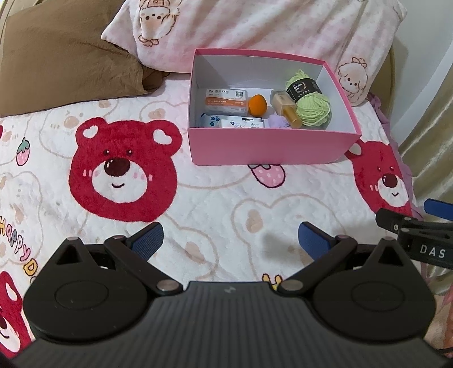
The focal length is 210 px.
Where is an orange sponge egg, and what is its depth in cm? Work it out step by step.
Position in the image: (257, 105)
Edge pixels: (257, 94), (257, 117)
Size in the image = 117 - 94 = 23 px
True size ≈ 4.6 cm
Depth = focal length × true size / size in the image = 210 × 4.6 / 23 = 42.0 cm
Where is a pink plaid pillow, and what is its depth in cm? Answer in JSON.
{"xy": [254, 25], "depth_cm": 34.8}
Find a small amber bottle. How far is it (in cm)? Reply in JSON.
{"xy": [284, 107], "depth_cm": 38.7}
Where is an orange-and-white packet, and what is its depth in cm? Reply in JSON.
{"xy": [224, 100], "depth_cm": 39.4}
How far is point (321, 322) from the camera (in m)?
0.04
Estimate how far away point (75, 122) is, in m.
0.38
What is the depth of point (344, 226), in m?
0.34
